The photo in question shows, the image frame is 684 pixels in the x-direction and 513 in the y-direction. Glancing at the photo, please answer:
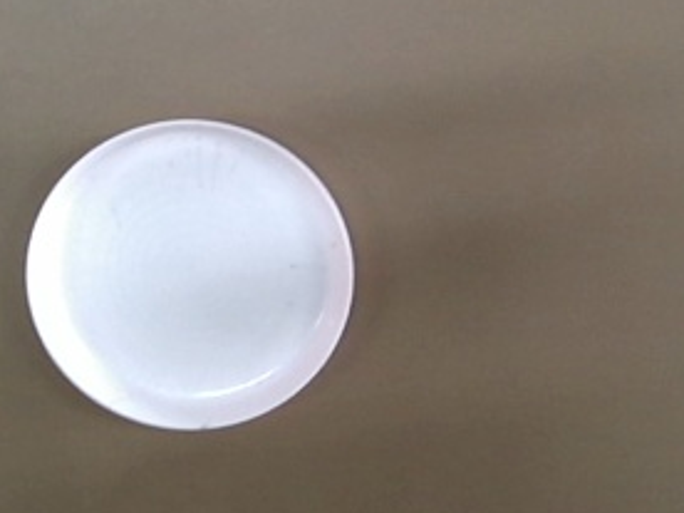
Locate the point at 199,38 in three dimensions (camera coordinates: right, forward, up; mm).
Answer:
(-80, 535, 123)

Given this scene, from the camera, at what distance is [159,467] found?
60.2cm

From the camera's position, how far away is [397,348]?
0.596 meters

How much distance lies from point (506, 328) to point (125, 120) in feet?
0.861

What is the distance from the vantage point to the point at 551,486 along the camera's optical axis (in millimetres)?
632

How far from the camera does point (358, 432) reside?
1.996 ft

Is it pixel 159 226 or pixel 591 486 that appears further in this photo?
pixel 591 486

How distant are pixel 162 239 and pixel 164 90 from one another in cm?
8.7

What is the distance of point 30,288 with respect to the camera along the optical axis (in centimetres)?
54.6

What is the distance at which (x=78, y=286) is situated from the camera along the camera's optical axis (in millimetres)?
563

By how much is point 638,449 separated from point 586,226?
0.518 ft

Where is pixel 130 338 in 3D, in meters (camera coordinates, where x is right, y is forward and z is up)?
(-0.126, 0.574, -0.048)

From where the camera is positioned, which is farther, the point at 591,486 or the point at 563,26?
the point at 591,486

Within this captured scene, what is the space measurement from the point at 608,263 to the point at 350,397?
18.0cm

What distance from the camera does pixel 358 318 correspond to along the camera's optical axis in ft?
1.929

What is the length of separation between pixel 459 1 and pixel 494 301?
0.600ft

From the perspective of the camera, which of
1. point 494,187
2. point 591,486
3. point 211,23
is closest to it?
point 211,23

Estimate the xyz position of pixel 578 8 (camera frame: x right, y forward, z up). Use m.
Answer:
(0.138, 0.550, 0.145)

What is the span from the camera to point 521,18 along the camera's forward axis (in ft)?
1.799

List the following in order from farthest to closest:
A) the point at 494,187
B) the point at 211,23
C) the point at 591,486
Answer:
1. the point at 591,486
2. the point at 494,187
3. the point at 211,23

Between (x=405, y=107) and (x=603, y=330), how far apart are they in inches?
7.55

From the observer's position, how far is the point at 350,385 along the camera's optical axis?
23.59 inches

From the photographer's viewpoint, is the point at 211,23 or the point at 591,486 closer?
the point at 211,23
